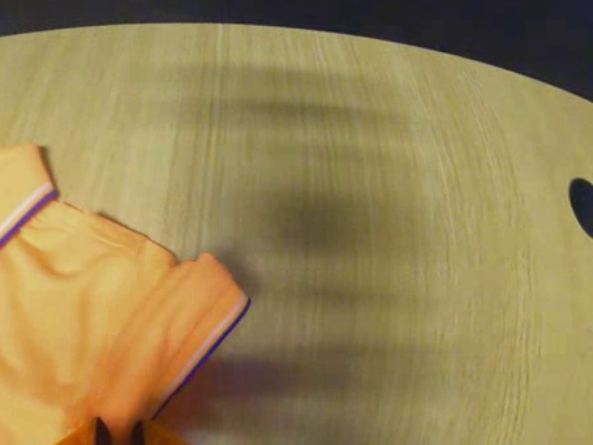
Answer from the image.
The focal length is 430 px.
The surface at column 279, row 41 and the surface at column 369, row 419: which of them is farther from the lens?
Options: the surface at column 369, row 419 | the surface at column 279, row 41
the surface at column 279, row 41
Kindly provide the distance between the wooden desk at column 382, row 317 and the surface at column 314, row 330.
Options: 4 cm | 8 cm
4 cm
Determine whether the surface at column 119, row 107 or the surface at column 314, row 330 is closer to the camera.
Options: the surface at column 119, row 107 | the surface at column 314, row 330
the surface at column 314, row 330
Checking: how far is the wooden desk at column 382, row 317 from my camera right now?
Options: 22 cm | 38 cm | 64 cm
22 cm
